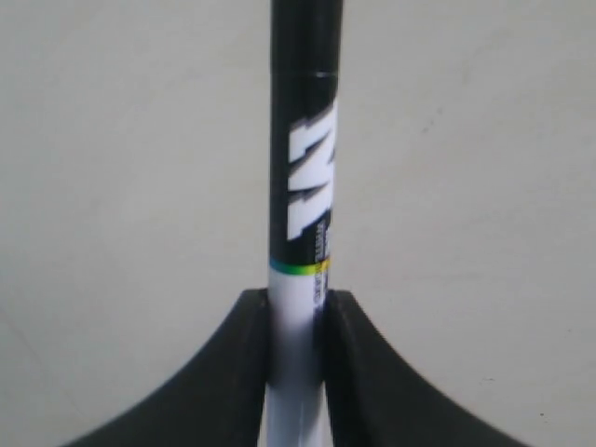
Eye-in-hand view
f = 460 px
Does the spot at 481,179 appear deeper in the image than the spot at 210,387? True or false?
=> true
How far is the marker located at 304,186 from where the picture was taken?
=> Depth: 91 mm.
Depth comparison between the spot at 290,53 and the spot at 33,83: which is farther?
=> I'd go with the spot at 33,83.
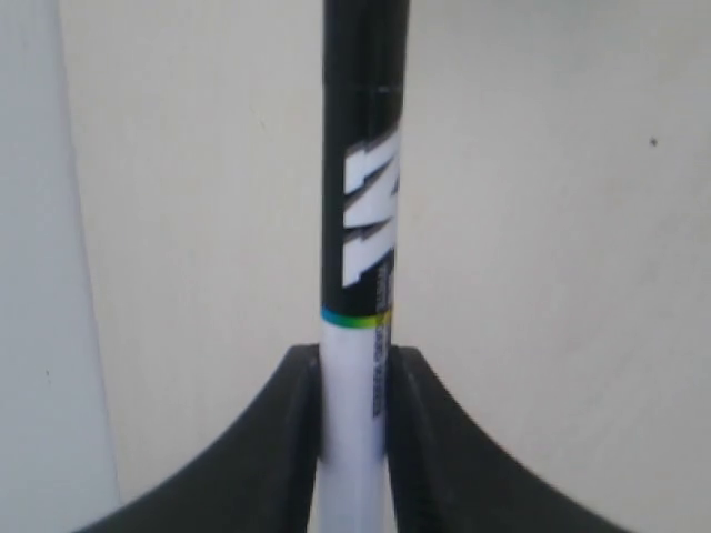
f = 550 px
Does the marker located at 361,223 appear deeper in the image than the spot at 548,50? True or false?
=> false
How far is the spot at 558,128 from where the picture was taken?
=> Depth: 159 mm.
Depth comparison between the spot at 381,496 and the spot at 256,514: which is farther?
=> I'd go with the spot at 381,496.
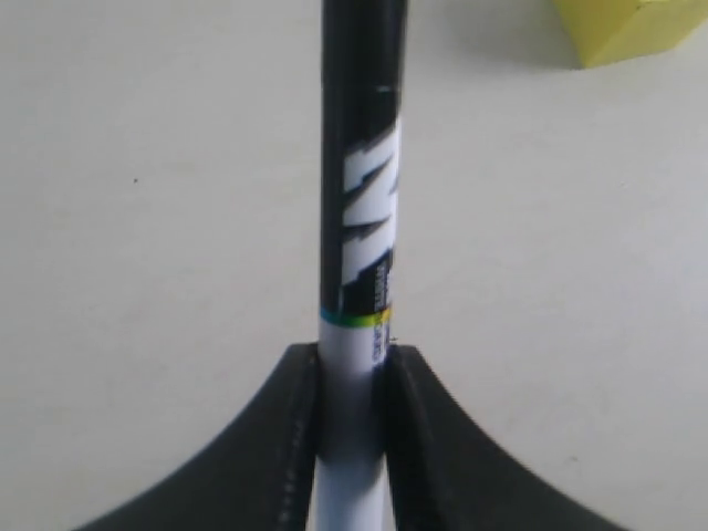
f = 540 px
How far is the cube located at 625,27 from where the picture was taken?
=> Depth: 277 mm.
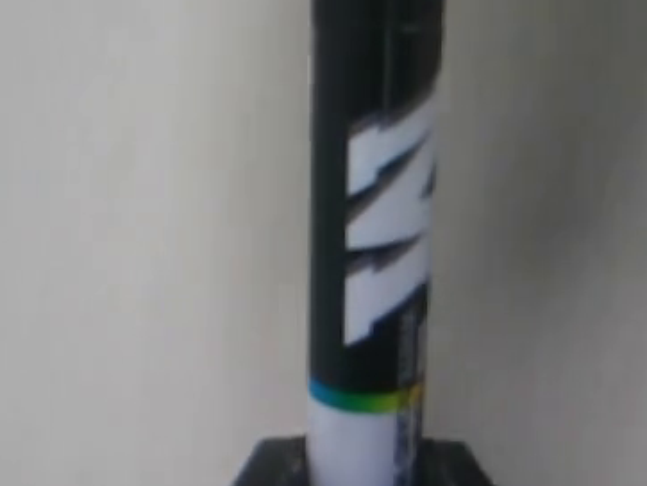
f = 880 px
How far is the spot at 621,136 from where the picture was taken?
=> Depth: 118 mm.
